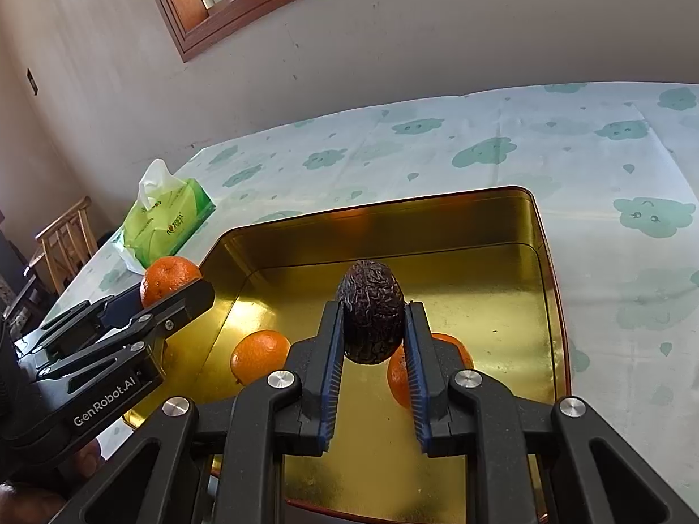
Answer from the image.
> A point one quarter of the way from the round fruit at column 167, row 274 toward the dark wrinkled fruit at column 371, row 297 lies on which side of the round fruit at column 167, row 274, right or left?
right
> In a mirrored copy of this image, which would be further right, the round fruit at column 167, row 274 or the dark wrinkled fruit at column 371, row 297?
the round fruit
